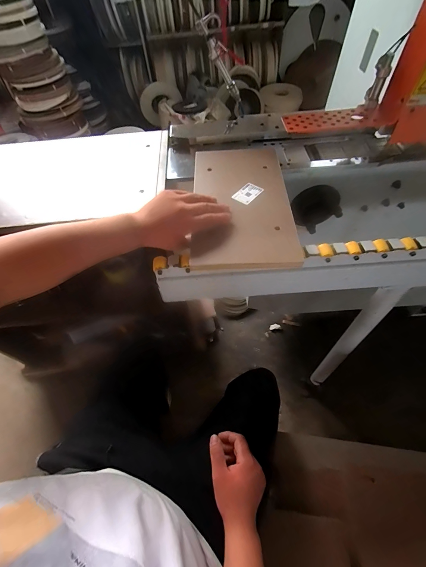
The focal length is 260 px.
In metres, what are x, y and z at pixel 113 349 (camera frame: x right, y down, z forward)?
(-0.487, 0.321, 1.271)

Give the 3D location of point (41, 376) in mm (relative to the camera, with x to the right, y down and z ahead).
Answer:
(-817, 443, 1244)

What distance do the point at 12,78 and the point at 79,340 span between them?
6.263 feet

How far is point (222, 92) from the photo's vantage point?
2339mm

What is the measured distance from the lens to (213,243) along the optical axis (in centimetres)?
47.6

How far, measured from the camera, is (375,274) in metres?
0.491

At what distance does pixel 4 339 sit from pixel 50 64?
1865 millimetres

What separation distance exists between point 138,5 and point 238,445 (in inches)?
115.01

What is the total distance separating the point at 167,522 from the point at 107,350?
103.9cm

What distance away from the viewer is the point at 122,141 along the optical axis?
2.431 feet

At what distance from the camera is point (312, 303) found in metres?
1.203

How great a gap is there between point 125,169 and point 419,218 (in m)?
0.869

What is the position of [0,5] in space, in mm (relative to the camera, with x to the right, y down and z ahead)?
(-1222, -1600, 1499)

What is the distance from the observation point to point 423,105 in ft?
1.728

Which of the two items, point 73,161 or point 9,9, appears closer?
point 73,161

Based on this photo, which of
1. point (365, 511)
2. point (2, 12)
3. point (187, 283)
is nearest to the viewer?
point (187, 283)

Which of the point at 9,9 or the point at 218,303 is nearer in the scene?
the point at 218,303

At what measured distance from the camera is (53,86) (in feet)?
6.134

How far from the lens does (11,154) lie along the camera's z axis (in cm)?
74.6

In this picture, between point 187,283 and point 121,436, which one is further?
point 121,436

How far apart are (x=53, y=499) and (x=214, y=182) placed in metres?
0.564

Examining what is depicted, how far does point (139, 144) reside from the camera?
0.746 metres

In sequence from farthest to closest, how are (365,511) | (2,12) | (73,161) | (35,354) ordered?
(2,12)
(35,354)
(73,161)
(365,511)
